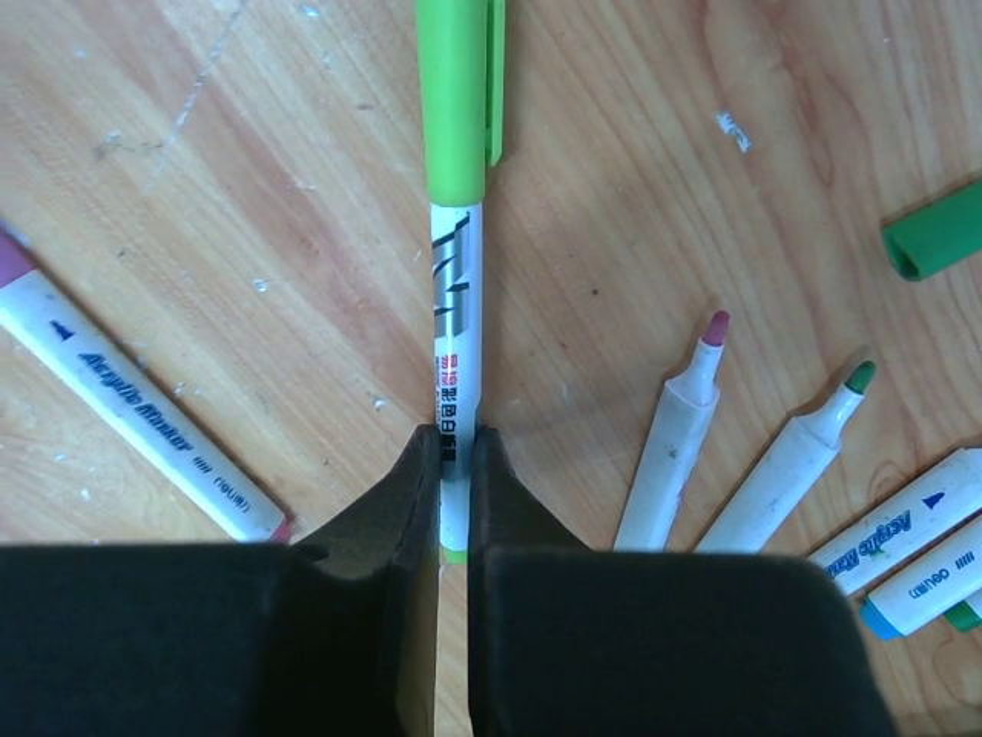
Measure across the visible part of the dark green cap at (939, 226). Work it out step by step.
Actual size ≈ 1.2 cm
Opposite edges: (928, 204), (957, 262)
Size in pixels = √((957 − 928)² + (262 − 204)²) = 65 px
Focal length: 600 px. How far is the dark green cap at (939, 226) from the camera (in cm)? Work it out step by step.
Distance from the camera = focal length × actual size / size in pixels = 600 × 1.2 / 65 = 11.1 cm
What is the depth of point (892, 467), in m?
0.154
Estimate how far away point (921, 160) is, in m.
0.114
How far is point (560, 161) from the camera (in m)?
0.117
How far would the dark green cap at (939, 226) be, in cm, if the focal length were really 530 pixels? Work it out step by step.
Distance from the camera = focal length × actual size / size in pixels = 530 × 1.2 / 65 = 9.8 cm
